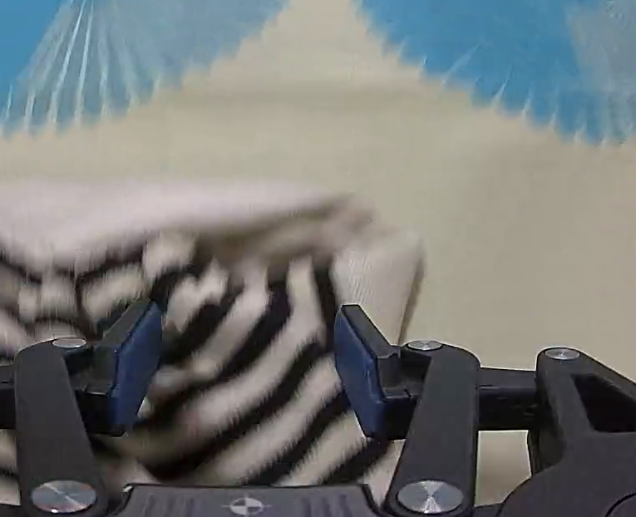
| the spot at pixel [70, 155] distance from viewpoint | 27.4 cm |
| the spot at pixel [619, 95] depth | 29.1 cm |
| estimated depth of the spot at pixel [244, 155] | 27.2 cm |
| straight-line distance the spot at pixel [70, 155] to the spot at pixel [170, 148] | 5.0 cm |
